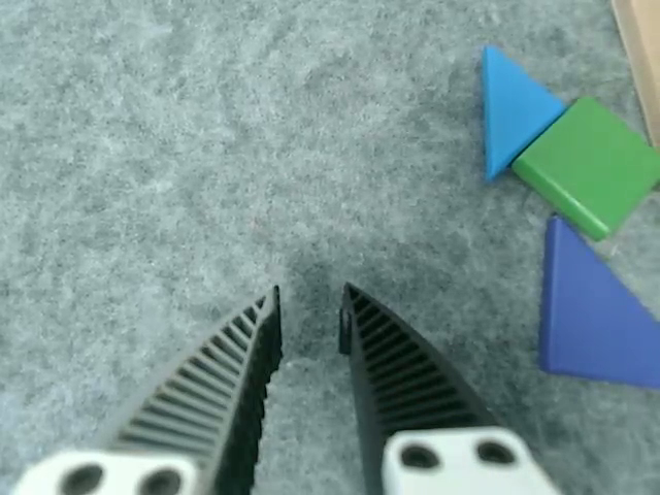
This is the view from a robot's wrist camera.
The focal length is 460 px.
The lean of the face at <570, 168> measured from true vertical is 85 deg.
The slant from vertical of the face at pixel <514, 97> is 87 deg.
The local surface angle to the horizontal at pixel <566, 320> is 6 deg.
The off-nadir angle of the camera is 12 deg.
